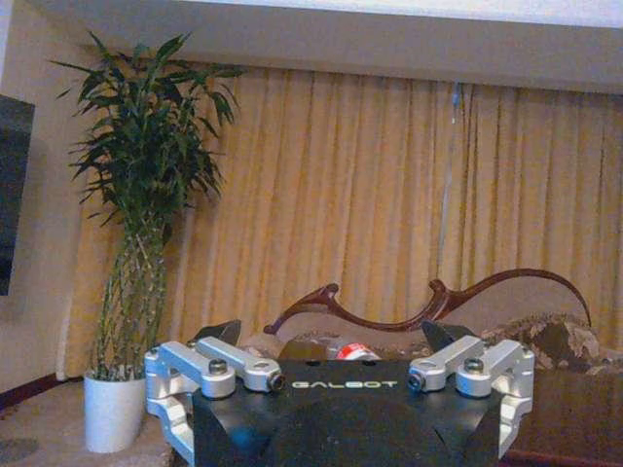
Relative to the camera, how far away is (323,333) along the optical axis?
1.83m

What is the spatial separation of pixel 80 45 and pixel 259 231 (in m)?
1.68

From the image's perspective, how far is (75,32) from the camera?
2.33m

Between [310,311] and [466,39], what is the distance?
169.0cm

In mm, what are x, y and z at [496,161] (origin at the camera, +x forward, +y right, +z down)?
(2608, 1262, -532)

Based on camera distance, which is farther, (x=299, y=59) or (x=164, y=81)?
(x=299, y=59)

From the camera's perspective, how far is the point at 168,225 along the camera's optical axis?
2137 mm

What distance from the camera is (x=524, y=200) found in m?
2.58

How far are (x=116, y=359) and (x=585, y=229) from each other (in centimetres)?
300.3

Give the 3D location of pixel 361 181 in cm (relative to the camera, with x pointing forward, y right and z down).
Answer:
(261.3, 33.3, -39.0)

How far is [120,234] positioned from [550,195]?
295.2 cm

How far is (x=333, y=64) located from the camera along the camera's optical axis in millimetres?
2498

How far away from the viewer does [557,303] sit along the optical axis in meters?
1.95

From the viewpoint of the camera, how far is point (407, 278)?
8.337 feet

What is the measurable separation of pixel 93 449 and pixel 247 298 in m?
1.16

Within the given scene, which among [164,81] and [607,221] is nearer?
[164,81]

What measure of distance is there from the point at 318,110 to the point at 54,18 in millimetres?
1658

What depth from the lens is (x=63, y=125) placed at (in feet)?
7.90

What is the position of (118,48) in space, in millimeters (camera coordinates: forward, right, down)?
(2481, -1272, -1246)

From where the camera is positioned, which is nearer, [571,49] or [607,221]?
[571,49]

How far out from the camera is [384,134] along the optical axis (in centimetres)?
263.2
